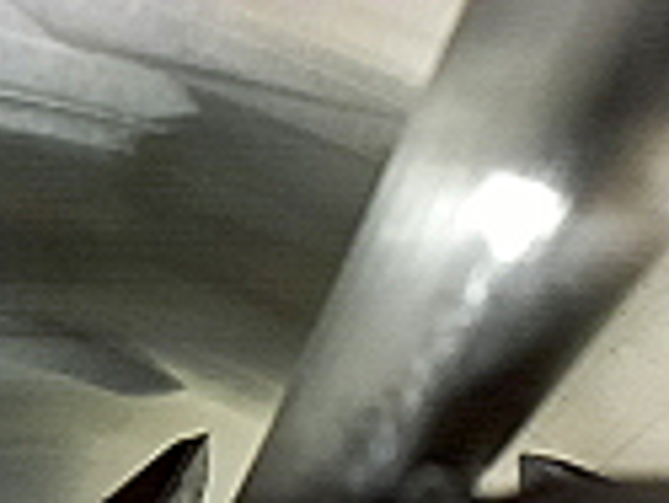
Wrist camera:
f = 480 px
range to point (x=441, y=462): 8 centimetres.
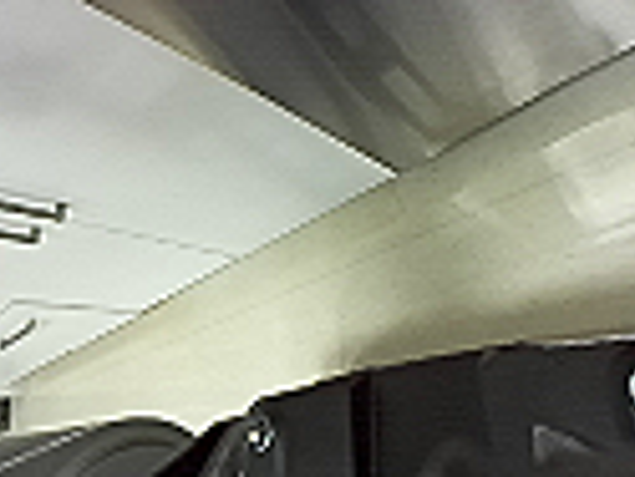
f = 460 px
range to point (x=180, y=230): 96 centimetres.
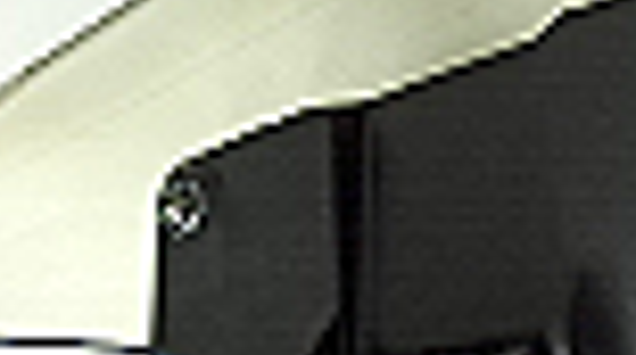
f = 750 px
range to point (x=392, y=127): 65 centimetres.
